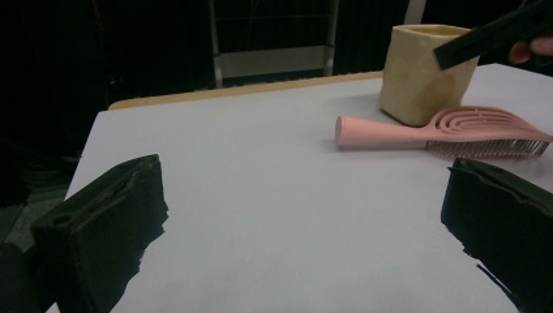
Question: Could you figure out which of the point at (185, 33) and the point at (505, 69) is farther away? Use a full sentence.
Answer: Measured from the camera, the farther of the point at (185, 33) and the point at (505, 69) is the point at (185, 33).

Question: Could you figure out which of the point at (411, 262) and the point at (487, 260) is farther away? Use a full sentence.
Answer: Measured from the camera, the farther of the point at (411, 262) and the point at (487, 260) is the point at (411, 262).

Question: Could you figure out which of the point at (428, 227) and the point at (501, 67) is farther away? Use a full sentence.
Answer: Measured from the camera, the farther of the point at (428, 227) and the point at (501, 67) is the point at (501, 67).

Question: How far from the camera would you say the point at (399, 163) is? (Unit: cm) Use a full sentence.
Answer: In this image, the depth of the point at (399, 163) is roughly 29.4 cm.

